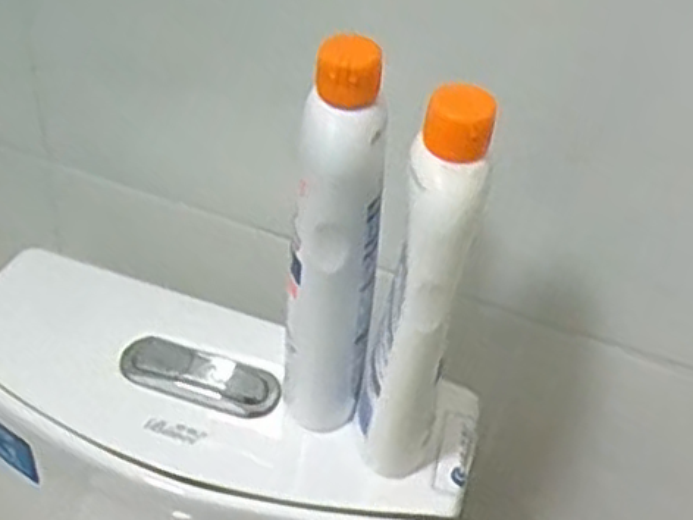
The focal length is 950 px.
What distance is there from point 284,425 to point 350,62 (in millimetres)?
285

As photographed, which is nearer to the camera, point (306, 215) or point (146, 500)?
point (306, 215)

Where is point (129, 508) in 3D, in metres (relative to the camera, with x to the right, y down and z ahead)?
(-0.189, 0.218, 0.822)

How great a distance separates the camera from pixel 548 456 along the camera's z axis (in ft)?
2.556

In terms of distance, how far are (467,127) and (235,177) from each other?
2.001ft

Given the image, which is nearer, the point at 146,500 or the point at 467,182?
the point at 467,182

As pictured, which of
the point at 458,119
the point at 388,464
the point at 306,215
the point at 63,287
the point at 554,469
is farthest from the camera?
the point at 554,469

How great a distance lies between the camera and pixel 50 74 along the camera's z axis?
0.721 metres

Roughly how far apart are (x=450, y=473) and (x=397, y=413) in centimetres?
8.0

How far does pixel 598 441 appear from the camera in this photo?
0.755 metres

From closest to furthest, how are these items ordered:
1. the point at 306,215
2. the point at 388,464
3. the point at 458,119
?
1. the point at 458,119
2. the point at 306,215
3. the point at 388,464

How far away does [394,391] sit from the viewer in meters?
0.522

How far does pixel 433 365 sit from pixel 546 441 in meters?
0.304

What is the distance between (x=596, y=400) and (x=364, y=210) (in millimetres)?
350

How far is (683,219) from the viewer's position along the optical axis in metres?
0.833

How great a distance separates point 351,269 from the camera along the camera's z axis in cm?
50.7

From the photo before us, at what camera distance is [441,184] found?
435mm

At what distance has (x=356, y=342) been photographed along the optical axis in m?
0.557

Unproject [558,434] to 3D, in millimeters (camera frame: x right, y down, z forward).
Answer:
(170, 140, 765)

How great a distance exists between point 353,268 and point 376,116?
86 mm

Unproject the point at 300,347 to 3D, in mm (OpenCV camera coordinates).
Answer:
(-28, 52, 562)

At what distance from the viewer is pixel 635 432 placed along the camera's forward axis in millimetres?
743

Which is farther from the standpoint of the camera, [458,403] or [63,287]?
[63,287]
